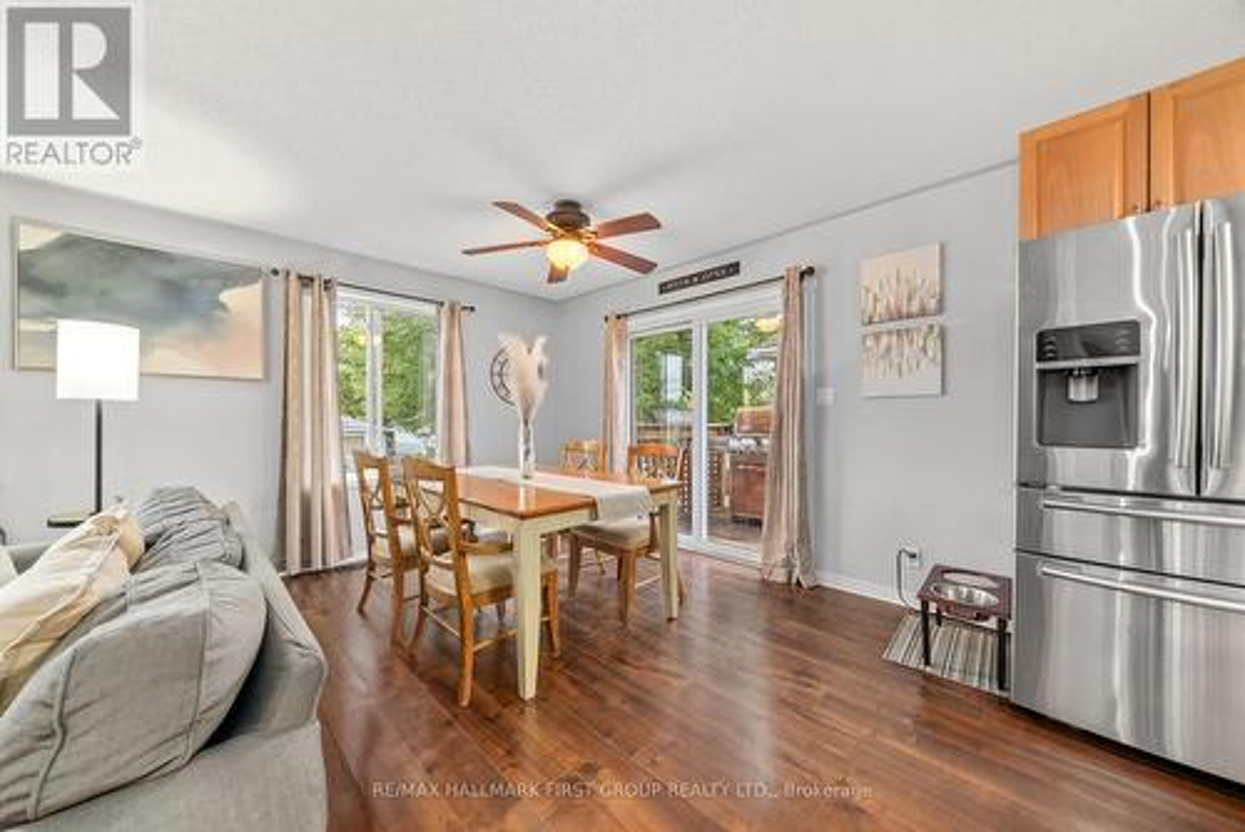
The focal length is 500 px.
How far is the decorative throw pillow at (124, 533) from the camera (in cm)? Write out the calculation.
Edge pixels: (94, 514), (138, 562)
True size ≈ 17.3 cm
Apparent size = sqrt((138 - 94)^2 + (562 - 514)^2) = 65 px
Depth = focal length * true size / apparent size = 500 * 17.3 / 65 = 133.1 cm
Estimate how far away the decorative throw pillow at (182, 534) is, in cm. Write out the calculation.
Edge pixels: (141, 531), (238, 532)
True size ≈ 29.5 cm
Apparent size = sqrt((238 - 141)^2 + (532 - 531)^2) = 97 px
Depth = focal length * true size / apparent size = 500 * 29.5 / 97 = 152.1 cm
